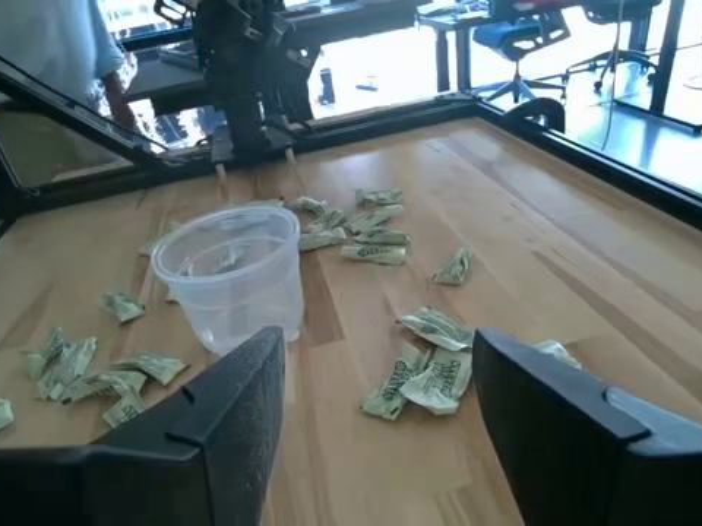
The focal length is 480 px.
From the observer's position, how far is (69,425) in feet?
1.040

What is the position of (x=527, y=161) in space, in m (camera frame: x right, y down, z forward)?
(0.217, -0.125, 0.588)

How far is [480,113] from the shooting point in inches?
30.10

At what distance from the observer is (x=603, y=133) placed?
277.0 cm

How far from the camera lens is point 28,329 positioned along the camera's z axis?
426 millimetres

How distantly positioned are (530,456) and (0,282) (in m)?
0.603

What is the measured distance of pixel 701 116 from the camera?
2.727m

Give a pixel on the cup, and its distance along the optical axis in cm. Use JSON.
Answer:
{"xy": [230, 278], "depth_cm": 29.5}

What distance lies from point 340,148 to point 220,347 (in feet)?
1.540

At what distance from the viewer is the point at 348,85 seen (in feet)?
9.915

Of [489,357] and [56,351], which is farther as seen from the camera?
[56,351]

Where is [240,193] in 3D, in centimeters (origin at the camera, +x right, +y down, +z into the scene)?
(-14.9, -9.4, 63.6)

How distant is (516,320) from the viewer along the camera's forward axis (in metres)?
0.347

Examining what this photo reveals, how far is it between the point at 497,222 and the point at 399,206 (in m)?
0.108

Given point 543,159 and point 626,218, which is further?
point 543,159

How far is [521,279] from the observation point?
15.31 inches

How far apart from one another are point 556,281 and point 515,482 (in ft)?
1.061

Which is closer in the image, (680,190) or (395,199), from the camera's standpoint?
(680,190)
